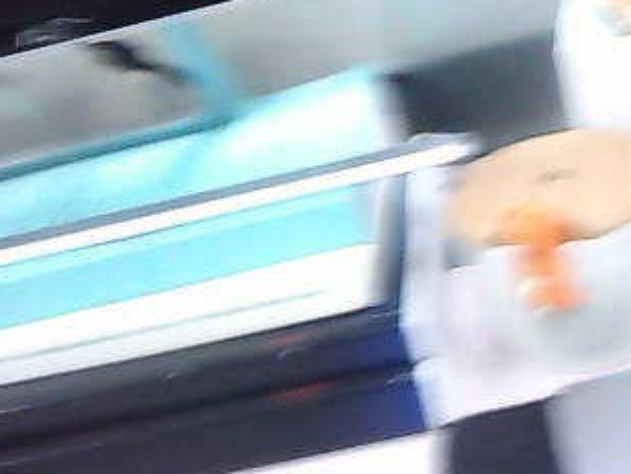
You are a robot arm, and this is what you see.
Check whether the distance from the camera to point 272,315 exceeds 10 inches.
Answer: Yep
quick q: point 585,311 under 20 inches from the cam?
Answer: Yep
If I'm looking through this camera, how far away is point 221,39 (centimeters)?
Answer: Around 63.4 centimeters
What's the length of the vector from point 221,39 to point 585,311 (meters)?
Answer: Around 0.349 meters
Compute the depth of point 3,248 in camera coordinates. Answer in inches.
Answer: Around 18.1 inches
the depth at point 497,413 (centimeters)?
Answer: Around 39.8 centimeters
